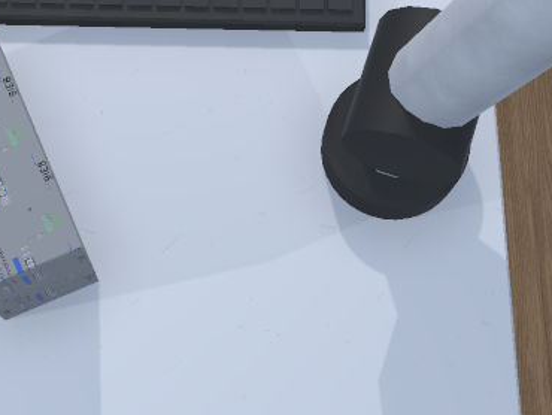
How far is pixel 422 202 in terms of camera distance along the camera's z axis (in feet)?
2.36

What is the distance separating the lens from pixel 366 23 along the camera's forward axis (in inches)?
30.82

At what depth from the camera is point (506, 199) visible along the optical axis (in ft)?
5.73

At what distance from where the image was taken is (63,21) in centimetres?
76.0

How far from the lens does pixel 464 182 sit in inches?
29.85

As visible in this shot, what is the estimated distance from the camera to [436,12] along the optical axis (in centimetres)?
63.4

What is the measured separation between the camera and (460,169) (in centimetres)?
63.5

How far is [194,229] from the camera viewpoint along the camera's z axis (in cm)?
73.9

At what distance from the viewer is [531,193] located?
1.75 meters
